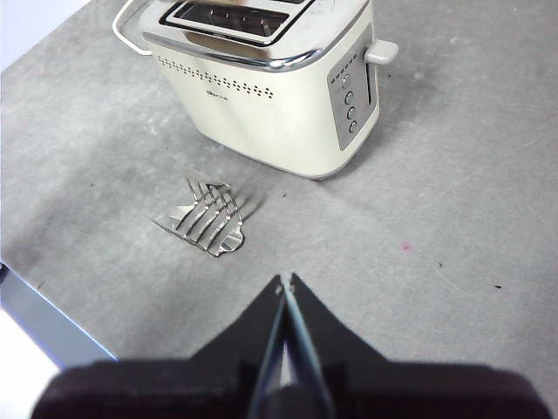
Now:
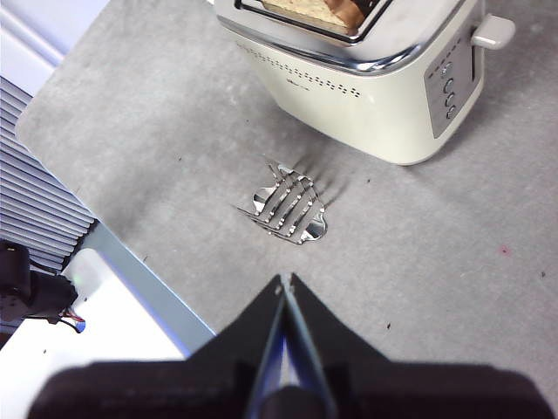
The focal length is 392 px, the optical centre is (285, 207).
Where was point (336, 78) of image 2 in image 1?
[251, 78]
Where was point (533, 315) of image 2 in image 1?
[435, 301]
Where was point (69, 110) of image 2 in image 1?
out of view
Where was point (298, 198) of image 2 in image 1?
[216, 213]
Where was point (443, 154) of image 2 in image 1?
[349, 170]
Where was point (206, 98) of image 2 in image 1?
[125, 129]
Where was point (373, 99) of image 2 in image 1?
[284, 99]
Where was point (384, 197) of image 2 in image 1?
[299, 209]
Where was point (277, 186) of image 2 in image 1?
[195, 204]
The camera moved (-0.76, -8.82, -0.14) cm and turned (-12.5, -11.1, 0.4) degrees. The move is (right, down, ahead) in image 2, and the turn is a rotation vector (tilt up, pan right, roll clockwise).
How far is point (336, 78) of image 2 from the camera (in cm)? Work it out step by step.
Same point in image 1: (251, 78)
Lens distortion: small
With the camera's turn undone = (251, 78) rotated by (12.5, 11.1, -0.4) degrees = (327, -26)
Disparity in y = -26 - 78 = -104 px
Pixels from centre = -26 - 207 = -233 px
Depth = (focal length · move down - pixels from centre · move ahead) / disparity = (392 · (-8.82) - (-233) · (-0.14)) / (-104) = (-3457.44 - 32.62) / (-104) = -3490.06 / (-104) = 33.6 cm
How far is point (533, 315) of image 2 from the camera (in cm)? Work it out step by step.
Same point in image 1: (435, 301)
Lens distortion: small
With the camera's turn undone = (435, 301) rotated by (12.5, 11.1, -0.4) degrees = (525, 217)
Disparity in y = 217 - 315 = -98 px
Pixels from centre = 217 - 207 = 10 px
Depth = (focal length · move down - pixels from centre · move ahead) / disparity = (392 · (-8.82) - 10 · (-0.14)) / (-98) = (-3457.44 - (-1.4)) / (-98) = -3456.04 / (-98) = 35.3 cm
